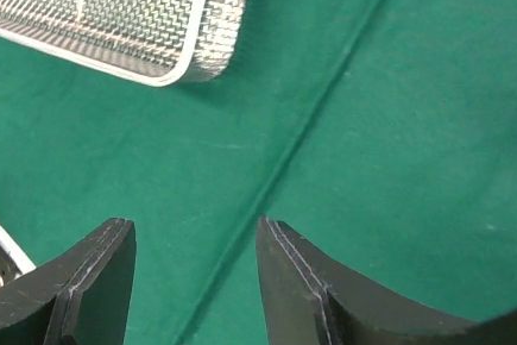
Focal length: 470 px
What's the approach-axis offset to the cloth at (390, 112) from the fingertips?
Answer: 0.128 m.
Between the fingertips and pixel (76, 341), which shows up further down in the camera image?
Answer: Pixel (76, 341).
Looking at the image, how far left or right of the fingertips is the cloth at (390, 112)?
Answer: Right by 0.123 m.
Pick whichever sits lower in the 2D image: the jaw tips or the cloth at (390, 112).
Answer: The jaw tips.
